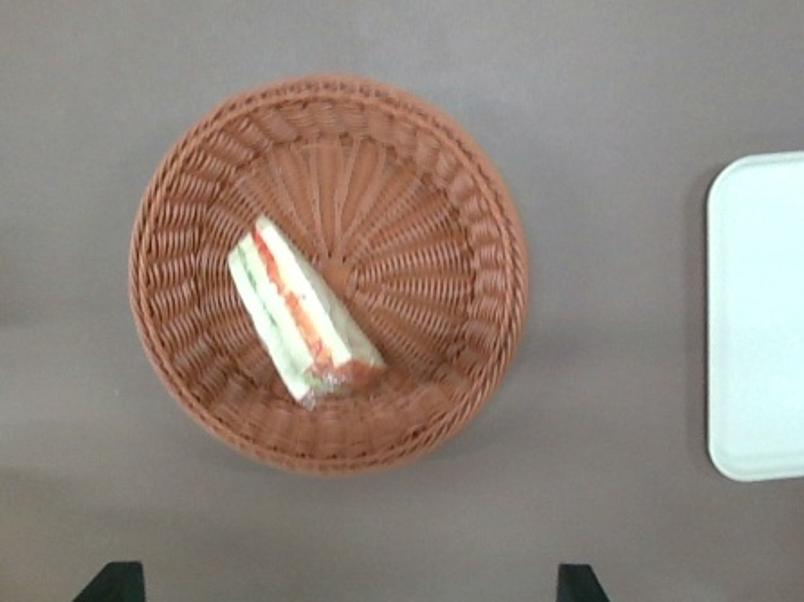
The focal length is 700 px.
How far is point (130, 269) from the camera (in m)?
0.511
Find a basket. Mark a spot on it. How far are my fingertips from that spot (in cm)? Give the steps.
Where the fingertips would meet: pixel (356, 574), depth ≈ 16.3 cm
Basket: pixel (449, 179), depth ≈ 52.0 cm
Forward = object depth - fingertip depth = 52.0 - 16.3 = 35.7 cm
Right of the fingertips ≈ 4.3 cm
Down from the fingertips ≈ -17.9 cm
Total distance = √(forward² + right² + down²) = √(35.7² + 4.3² + (-17.9)²) = 40.2 cm
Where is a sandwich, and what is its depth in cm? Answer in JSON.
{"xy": [298, 314], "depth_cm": 47.6}
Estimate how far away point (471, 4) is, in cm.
52.1
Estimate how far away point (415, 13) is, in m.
0.522
